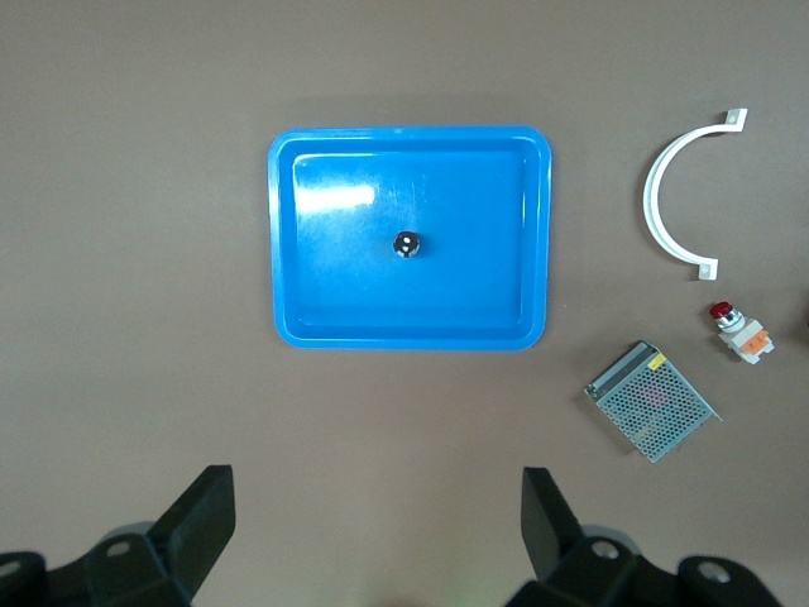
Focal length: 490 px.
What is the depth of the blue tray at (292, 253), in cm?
58.9
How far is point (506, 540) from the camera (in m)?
0.678
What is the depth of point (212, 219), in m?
0.623
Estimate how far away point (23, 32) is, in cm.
59.6
